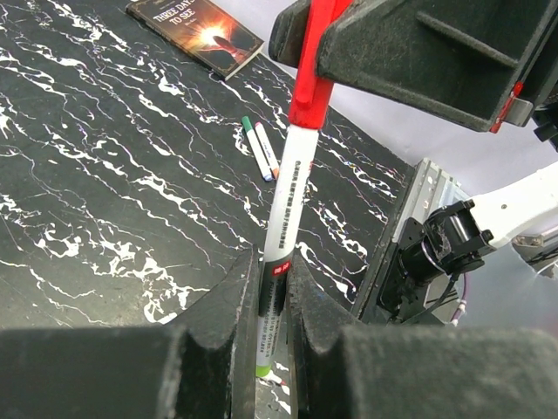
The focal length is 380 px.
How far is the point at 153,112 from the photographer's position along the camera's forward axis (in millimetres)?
549

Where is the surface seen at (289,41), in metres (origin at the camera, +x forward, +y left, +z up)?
(0.104, -0.003, 0.046)

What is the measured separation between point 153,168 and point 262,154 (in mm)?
171

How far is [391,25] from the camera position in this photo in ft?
0.338

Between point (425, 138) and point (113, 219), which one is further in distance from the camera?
point (425, 138)

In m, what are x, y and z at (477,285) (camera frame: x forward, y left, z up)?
(0.649, -0.344, -0.131)

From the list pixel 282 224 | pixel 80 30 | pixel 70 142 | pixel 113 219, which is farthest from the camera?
pixel 80 30

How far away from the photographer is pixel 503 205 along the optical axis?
1.501 feet

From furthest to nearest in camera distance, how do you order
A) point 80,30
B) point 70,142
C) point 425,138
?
point 425,138 > point 80,30 > point 70,142

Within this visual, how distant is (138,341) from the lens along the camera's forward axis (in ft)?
0.108

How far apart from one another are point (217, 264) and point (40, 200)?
0.687 feet

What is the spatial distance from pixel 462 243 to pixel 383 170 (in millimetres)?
263

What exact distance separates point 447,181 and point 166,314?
629 mm

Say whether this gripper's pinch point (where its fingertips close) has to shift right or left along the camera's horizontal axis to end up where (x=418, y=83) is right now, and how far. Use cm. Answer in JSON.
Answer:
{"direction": "right", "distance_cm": 4.7}

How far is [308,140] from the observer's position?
112 millimetres

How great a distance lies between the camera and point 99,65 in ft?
1.816

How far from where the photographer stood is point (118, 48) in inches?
23.16

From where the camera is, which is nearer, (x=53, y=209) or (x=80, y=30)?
(x=53, y=209)

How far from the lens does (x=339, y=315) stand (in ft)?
0.276

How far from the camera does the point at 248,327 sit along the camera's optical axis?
0.267 feet

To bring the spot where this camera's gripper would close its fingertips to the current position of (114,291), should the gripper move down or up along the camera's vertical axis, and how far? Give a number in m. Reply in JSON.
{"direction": "down", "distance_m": 0.066}

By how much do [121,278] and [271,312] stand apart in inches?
12.67

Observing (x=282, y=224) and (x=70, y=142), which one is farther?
(x=70, y=142)

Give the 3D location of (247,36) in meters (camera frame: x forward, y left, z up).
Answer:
(0.725, 0.061, 0.333)

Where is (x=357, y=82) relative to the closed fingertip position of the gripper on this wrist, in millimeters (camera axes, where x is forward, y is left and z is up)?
(-45, -24, 55)

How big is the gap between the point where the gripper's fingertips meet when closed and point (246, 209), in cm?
38.0

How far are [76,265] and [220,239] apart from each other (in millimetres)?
166
